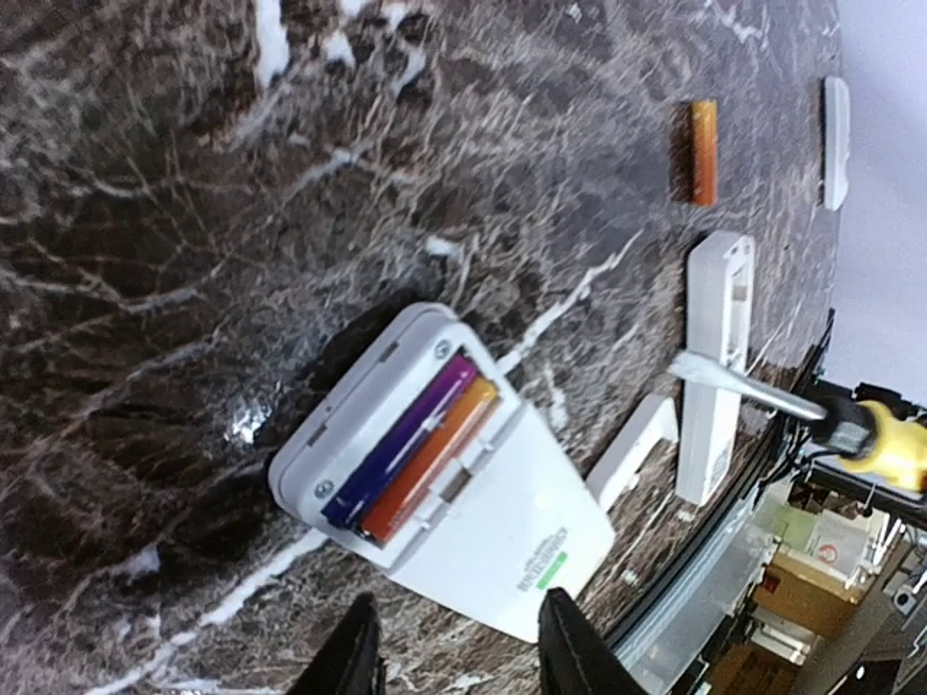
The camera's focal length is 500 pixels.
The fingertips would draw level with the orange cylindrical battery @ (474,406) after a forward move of 1.3 in.
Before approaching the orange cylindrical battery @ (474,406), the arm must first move 0.1 in right and 1.2 in up.
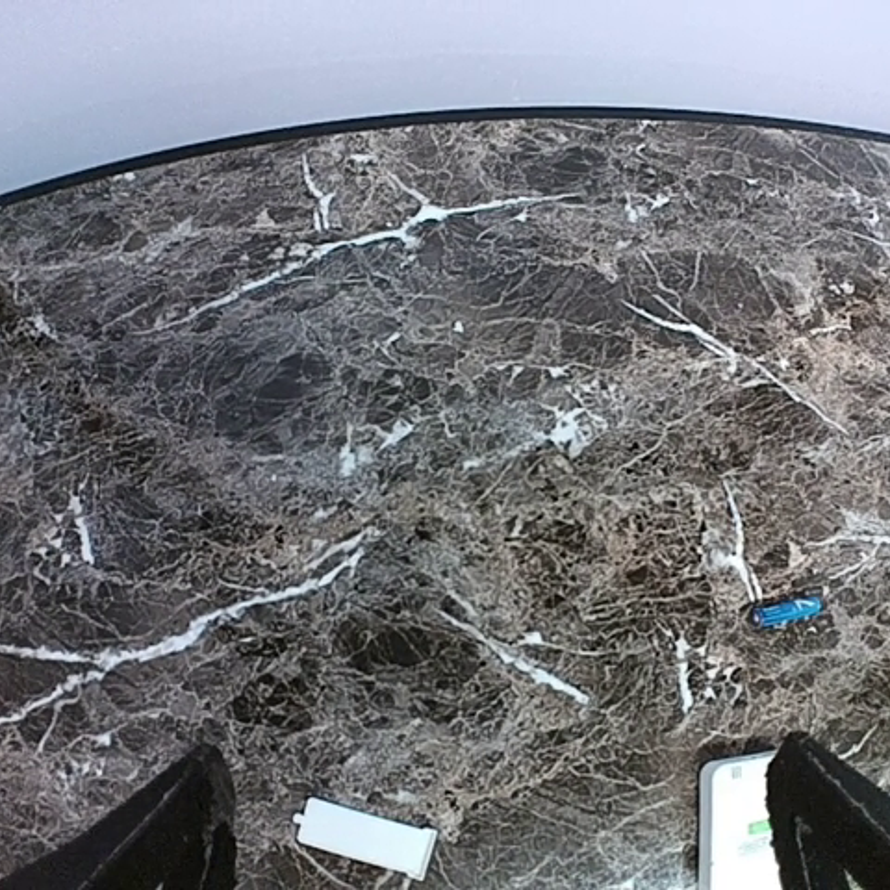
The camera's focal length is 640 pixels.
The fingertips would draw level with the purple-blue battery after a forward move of 7.5 in.
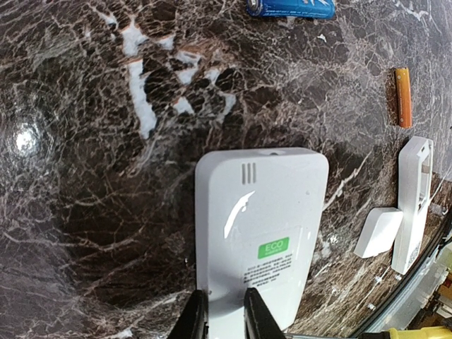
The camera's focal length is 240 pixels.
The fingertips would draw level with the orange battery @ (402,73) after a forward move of 3.0 in.
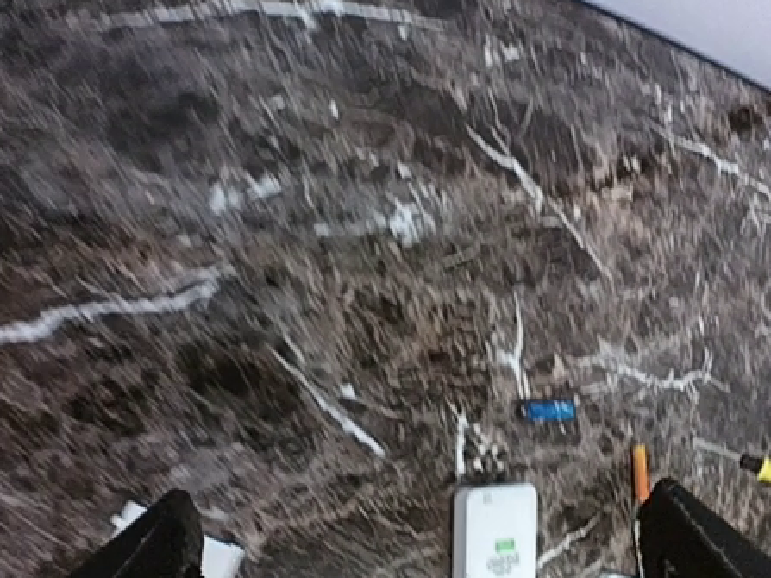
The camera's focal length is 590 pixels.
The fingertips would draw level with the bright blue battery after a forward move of 8.8 in.
